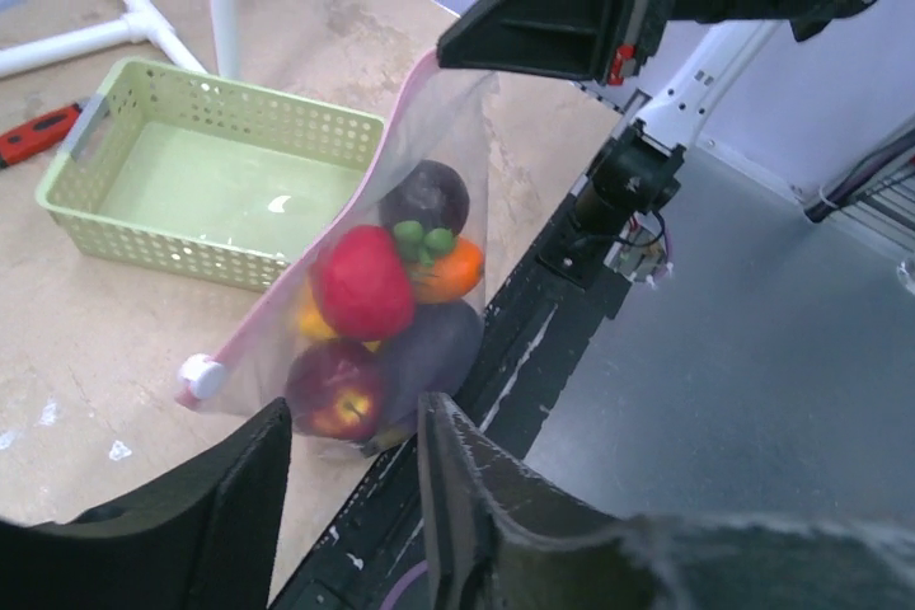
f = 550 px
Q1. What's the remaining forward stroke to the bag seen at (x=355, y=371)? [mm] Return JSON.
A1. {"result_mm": 134}

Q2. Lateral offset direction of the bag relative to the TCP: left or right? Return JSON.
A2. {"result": "left"}

